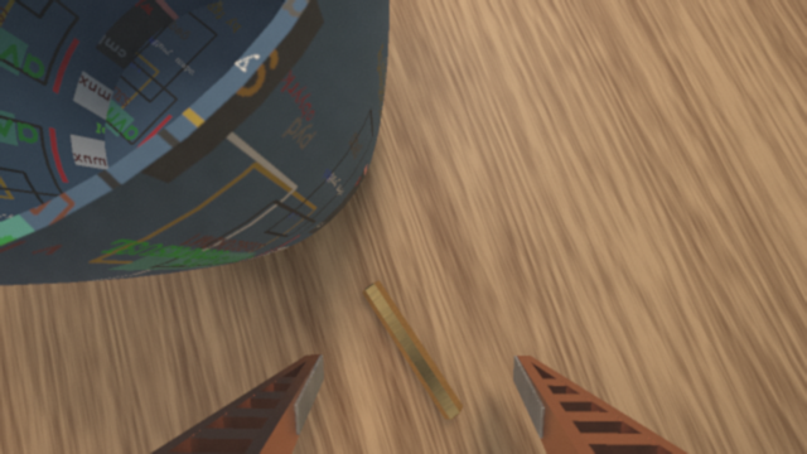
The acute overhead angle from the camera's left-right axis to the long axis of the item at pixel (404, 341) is 55°.
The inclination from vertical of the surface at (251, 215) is 4°.
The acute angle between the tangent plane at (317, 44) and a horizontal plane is 89°.
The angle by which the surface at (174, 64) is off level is 0°.
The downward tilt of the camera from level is 80°.
